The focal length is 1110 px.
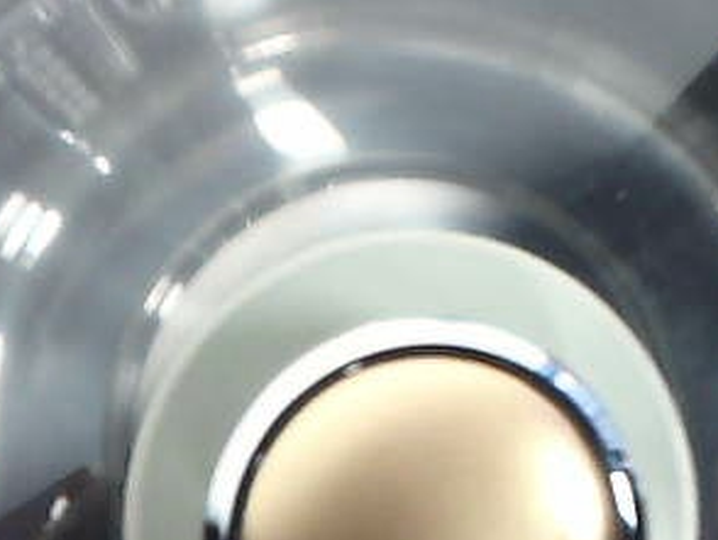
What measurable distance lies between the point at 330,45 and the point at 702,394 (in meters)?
0.124

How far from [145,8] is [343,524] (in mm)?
121

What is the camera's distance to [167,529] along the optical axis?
0.137 meters

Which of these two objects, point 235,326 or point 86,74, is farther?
point 86,74

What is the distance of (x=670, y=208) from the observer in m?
0.261

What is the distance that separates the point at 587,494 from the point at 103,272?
0.530 feet

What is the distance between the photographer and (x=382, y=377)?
0.375ft

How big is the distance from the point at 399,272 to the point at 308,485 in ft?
0.094

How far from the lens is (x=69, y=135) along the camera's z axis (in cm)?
21.9

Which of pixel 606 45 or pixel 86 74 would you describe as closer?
pixel 86 74

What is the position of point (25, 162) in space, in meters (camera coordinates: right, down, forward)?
(-0.063, -0.020, 0.214)

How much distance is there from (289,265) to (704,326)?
0.161m

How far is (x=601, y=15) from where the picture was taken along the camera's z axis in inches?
8.77

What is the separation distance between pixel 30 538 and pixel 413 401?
39 mm

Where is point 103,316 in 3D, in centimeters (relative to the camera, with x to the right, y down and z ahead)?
(-5.8, 1.0, 25.6)

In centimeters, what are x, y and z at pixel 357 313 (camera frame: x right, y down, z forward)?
(0.0, 0.5, 12.9)

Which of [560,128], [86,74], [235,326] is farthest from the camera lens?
[560,128]

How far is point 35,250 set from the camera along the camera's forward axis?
231mm

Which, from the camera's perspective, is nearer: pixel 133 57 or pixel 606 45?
pixel 133 57

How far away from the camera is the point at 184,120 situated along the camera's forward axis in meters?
0.239

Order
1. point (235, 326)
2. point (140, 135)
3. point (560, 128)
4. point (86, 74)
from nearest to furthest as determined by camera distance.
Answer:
point (235, 326), point (86, 74), point (140, 135), point (560, 128)

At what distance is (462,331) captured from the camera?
0.115 metres

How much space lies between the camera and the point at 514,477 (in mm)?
113
